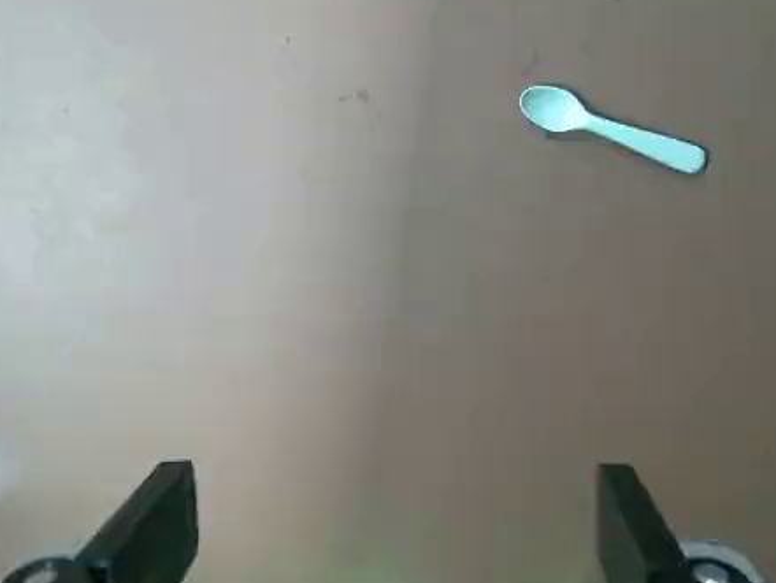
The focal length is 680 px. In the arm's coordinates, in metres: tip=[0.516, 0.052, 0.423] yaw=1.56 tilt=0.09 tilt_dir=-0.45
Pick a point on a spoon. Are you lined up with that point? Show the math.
Spoon: pixel (613, 132)
Spot straight below the gripper: (450, 198)
Error right in the picture ≈ 0.130 m
Error up in the picture ≈ 0.052 m
Picture right, in the arm's axes = (cos(yaw), sin(yaw)) = (cos(1.56), sin(1.56)) = (0.011, 1.000)
Picture up, in the arm's axes = (-sin(yaw), cos(yaw)) = (-1.000, 0.011)
Move = error right × picture right + error up × picture up = 0.130 × (0.011, 1.000) + 0.052 × (-1.000, 0.011) = (-0.051, 0.131) m
New position = tip + move = (0.516, 0.052) + (-0.051, 0.131) = (0.465, 0.183) m
Distance to move = √((-0.051)² + 0.131²) = 0.141 m
Lined up (within 0.02 m)? 0.141 ≥ 0.02, so no
